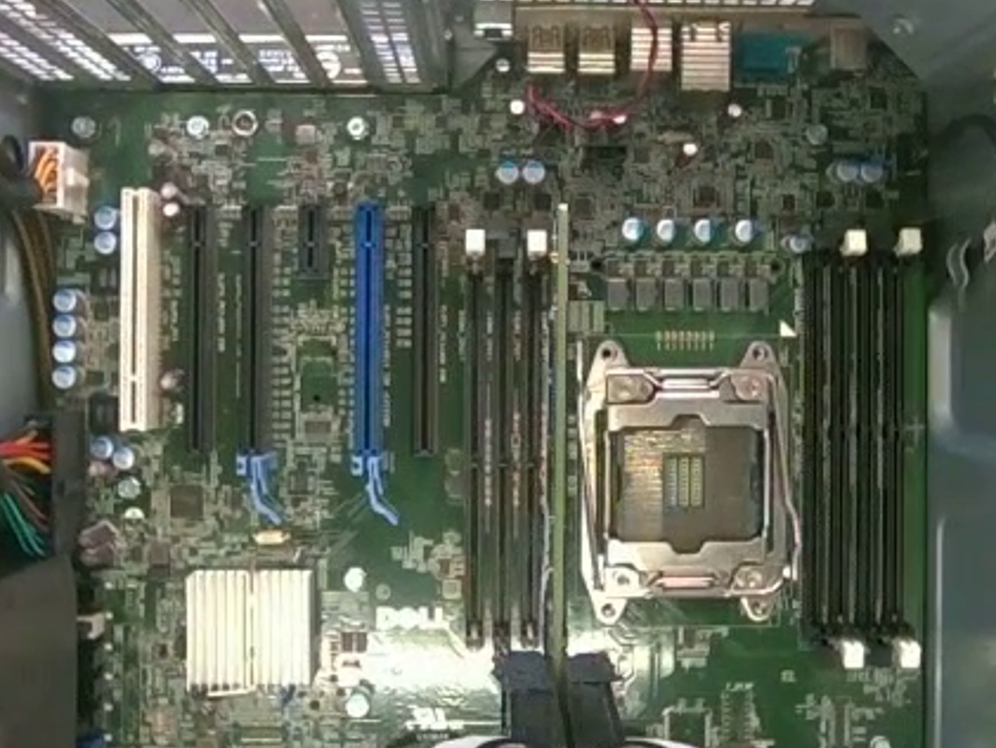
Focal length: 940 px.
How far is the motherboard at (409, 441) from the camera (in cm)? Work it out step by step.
Physical size ≈ 30.6 cm
Endpoints: (90, 463), (924, 408)
Apparent size = √((924 − 90)² + (463 − 408)²) = 836 px
Distance = focal length × physical size / apparent size = 940 × 30.6 / 836 = 34.4 cm
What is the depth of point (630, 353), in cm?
34.4
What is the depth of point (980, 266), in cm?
31.5
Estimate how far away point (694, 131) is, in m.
0.35
